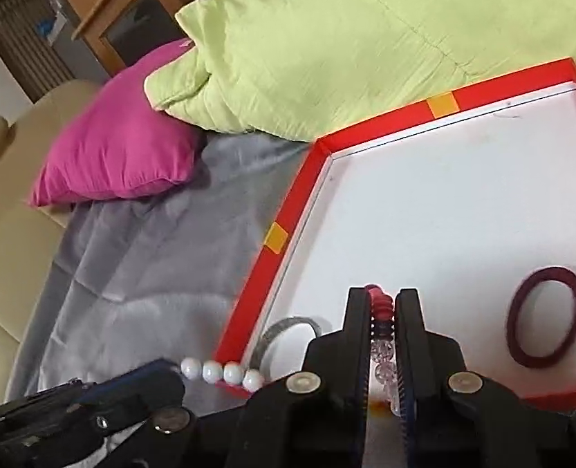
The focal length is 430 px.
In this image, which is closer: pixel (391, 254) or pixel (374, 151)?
pixel (391, 254)
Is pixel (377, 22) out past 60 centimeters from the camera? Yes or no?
no
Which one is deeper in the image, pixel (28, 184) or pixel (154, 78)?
pixel (28, 184)
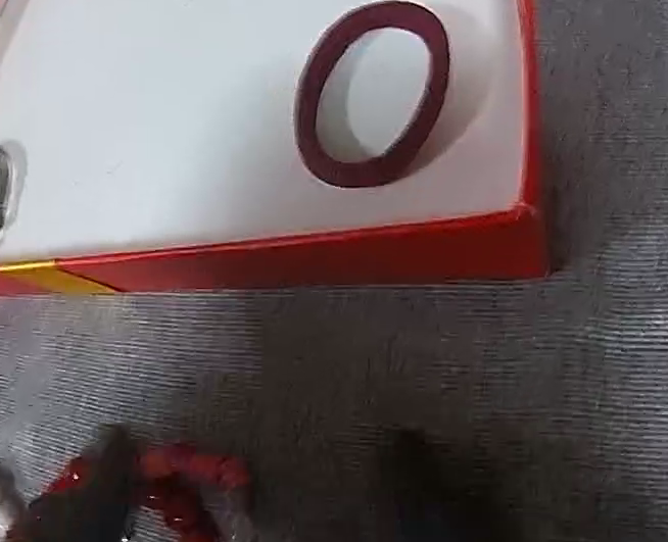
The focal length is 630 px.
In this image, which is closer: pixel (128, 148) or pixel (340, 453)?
pixel (340, 453)
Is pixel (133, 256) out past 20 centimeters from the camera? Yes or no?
no
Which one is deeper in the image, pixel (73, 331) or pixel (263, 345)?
pixel (73, 331)
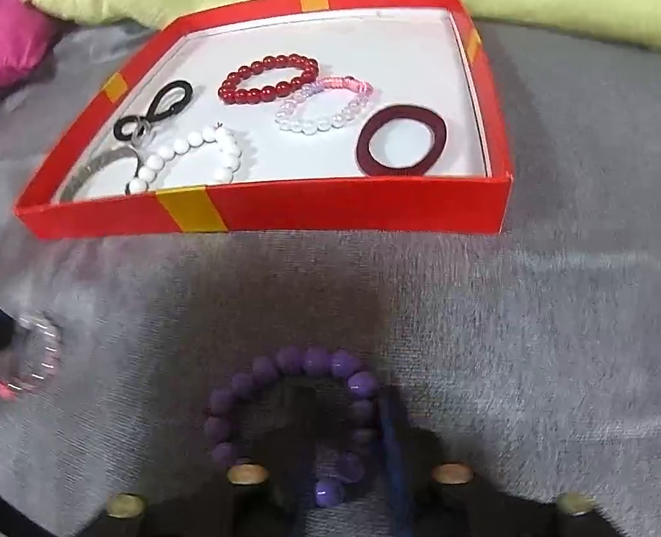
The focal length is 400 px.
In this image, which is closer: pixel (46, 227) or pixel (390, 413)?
pixel (390, 413)
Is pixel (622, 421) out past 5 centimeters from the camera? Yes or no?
yes
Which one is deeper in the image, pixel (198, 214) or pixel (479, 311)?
pixel (198, 214)
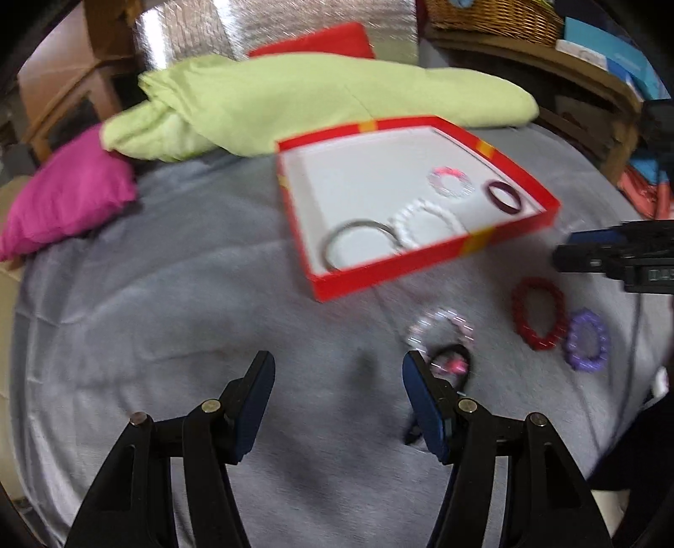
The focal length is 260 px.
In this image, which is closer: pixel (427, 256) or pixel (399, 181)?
pixel (427, 256)
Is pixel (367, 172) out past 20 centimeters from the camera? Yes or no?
yes
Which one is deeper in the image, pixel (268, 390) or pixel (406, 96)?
pixel (406, 96)
